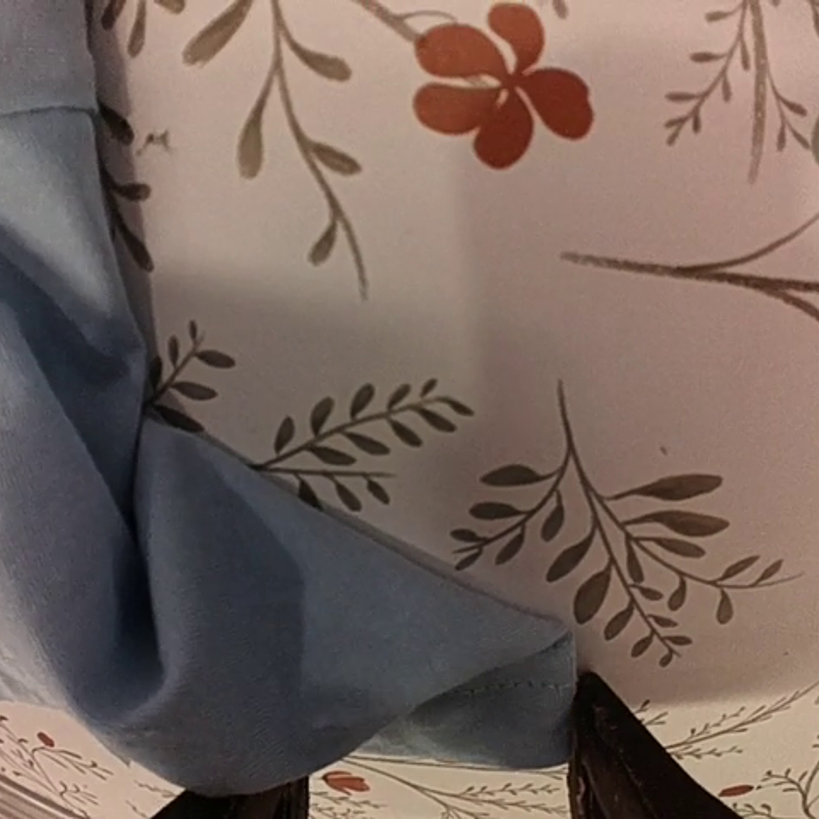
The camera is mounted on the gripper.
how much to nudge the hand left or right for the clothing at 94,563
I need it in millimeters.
left: 41
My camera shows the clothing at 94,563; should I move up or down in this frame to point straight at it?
up
